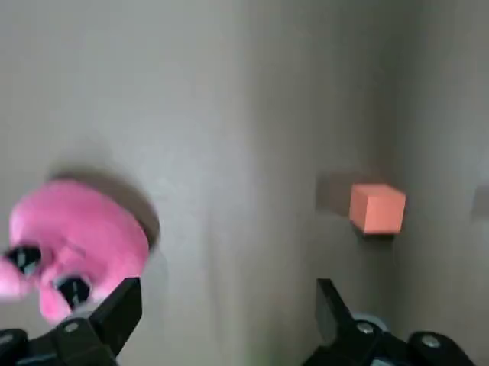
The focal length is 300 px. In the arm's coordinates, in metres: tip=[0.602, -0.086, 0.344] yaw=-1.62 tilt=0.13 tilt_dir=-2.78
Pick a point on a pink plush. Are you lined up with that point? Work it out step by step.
Pink plush: at (72, 244)
Going straight down, the gripper lands at: (233, 166)
Error right in the image ~ -0.207 m
Error up in the image ~ -0.075 m
Image right, in the arm's axes = (cos(yaw), sin(yaw)) = (cos(-1.62), sin(-1.62)) = (-0.049, -0.999)
Image up, in the arm's axes = (-sin(yaw), cos(yaw)) = (0.999, -0.049)
Move = error right * image right + error up * image up = -0.207 * (-0.049, -0.999) + (-0.075) * (0.999, -0.049) = (-0.065, 0.210) m
Goal = tip + move = (0.602, -0.086) + (-0.065, 0.210) = (0.537, 0.124) m
Distance to move = sqrt((-0.065)**2 + 0.210**2) = 0.220 m
Lined up (within 0.02 m)? 0.220 >= 0.02, so no
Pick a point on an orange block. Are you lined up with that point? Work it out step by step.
Orange block: at (377, 208)
Going straight down, the gripper lands at: (233, 166)
Error right in the image ~ 0.221 m
Error up in the image ~ -0.057 m
Image right, in the arm's axes = (cos(yaw), sin(yaw)) = (cos(-1.62), sin(-1.62)) = (-0.049, -0.999)
Image up, in the arm's axes = (-sin(yaw), cos(yaw)) = (0.999, -0.049)
Move = error right * image right + error up * image up = 0.221 * (-0.049, -0.999) + (-0.057) * (0.999, -0.049) = (-0.068, -0.218) m
Goal = tip + move = (0.602, -0.086) + (-0.068, -0.218) = (0.534, -0.304) m
Distance to move = sqrt((-0.068)**2 + (-0.218)**2) = 0.228 m
Lined up (within 0.02 m)? 0.228 >= 0.02, so no
